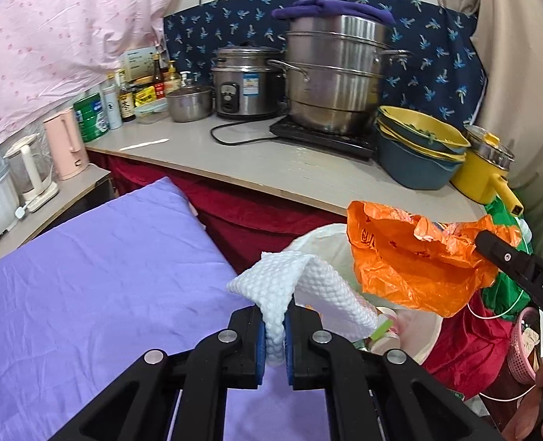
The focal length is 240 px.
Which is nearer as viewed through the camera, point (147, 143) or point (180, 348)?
point (180, 348)

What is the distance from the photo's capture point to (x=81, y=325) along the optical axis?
24.4 centimetres

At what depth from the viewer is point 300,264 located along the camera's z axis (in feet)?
0.371

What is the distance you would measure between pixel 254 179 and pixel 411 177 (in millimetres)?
335

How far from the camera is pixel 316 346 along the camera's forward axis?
2.74 inches

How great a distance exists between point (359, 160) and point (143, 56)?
3.715 ft

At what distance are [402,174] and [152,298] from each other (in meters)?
0.529

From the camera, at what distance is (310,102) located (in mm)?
526

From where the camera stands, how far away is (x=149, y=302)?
0.294 m

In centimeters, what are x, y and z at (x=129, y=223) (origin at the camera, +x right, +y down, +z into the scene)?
(-27.9, 0.5, 41.5)

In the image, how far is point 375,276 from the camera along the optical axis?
0.152 meters

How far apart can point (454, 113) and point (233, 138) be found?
700 millimetres

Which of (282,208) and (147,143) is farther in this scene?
(147,143)

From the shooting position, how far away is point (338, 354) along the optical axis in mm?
64

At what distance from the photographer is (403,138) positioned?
413 millimetres

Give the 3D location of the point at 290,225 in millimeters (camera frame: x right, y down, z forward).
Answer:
(43, 12, 536)

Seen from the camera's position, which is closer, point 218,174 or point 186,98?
point 218,174

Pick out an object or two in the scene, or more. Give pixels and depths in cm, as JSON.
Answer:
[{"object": "white dimpled paper towel", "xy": [294, 282], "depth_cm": 10.7}, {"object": "big steamer pot", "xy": [333, 75], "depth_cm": 45.9}, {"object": "purple bed", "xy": [98, 286], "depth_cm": 30.1}, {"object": "crinkled glossy orange plastic bag", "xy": [411, 262], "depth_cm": 15.2}]
